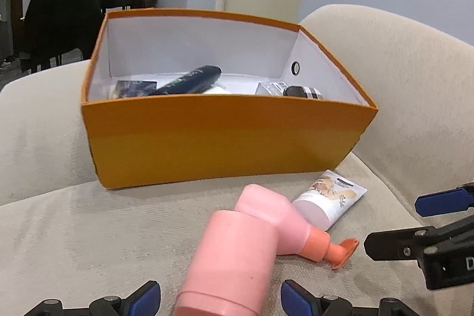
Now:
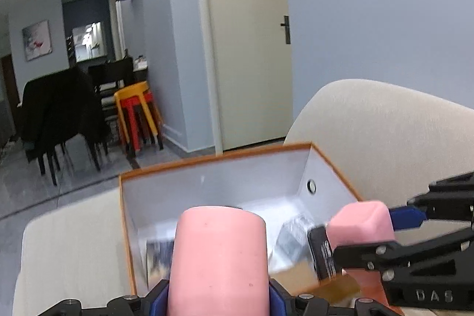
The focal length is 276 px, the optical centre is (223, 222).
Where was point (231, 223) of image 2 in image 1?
moved
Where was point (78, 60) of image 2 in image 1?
out of view
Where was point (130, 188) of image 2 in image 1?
[114, 25]
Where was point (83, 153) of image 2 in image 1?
hidden
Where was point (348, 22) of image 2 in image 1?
out of view
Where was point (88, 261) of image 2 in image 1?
[57, 101]
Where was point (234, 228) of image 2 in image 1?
moved
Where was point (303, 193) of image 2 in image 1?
[286, 75]
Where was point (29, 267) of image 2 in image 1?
out of view
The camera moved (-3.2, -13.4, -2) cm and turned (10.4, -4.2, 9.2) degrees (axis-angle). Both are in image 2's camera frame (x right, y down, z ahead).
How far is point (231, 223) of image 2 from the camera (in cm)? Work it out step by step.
In image 1: it moved, so can't triangulate
Depth ≈ 12.5 cm
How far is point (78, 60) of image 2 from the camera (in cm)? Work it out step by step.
In image 1: out of view, so can't triangulate
Depth ≈ 360.7 cm
